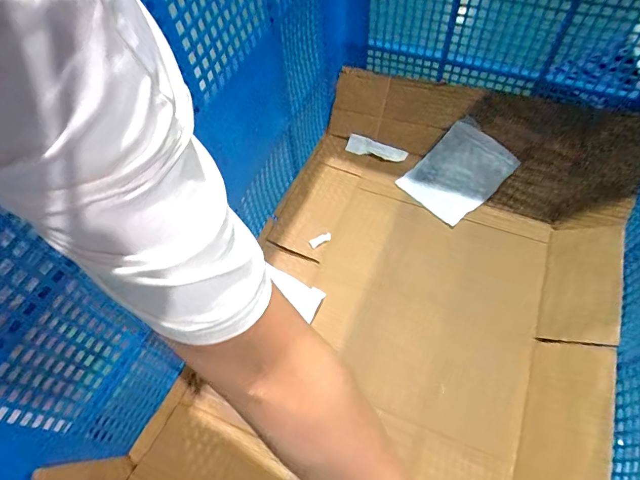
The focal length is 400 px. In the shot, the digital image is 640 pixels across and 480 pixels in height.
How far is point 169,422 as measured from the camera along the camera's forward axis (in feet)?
1.699

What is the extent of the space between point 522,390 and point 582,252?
0.236m

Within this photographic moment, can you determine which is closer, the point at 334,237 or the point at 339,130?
the point at 334,237

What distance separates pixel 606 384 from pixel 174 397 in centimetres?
54.0

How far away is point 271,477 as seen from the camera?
1.621 feet

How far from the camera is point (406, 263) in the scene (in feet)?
2.128

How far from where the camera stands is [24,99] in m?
0.126

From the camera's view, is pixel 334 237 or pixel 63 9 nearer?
pixel 63 9

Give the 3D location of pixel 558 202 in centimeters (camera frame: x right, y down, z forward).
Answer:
(37.4, -5.9, 62.9)

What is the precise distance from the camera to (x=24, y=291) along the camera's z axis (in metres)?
0.283

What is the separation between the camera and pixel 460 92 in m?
0.656

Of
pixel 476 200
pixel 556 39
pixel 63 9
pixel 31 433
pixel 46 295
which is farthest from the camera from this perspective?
pixel 476 200

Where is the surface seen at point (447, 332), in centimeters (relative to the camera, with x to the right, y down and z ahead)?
(18.6, 13.4, 58.5)

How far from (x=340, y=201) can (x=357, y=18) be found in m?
0.287

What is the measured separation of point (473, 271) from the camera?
0.625m

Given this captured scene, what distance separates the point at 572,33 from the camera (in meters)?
0.533

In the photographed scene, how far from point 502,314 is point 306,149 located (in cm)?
40.8

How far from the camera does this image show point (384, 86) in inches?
27.14

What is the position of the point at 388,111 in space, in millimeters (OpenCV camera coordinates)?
(121, -228, 711)

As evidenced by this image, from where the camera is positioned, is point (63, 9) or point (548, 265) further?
point (548, 265)

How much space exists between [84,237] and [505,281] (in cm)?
58.7

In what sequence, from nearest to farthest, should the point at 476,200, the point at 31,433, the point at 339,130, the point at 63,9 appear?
the point at 63,9 → the point at 31,433 → the point at 476,200 → the point at 339,130

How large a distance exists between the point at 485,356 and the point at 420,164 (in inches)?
13.28
